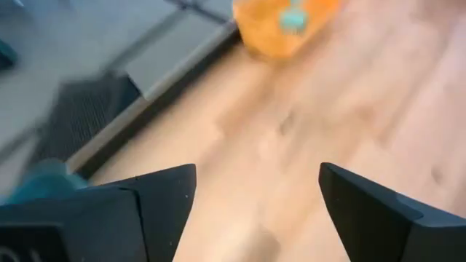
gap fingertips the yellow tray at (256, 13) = 32.3 centimetres
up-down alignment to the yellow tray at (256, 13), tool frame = 10.6 centimetres up
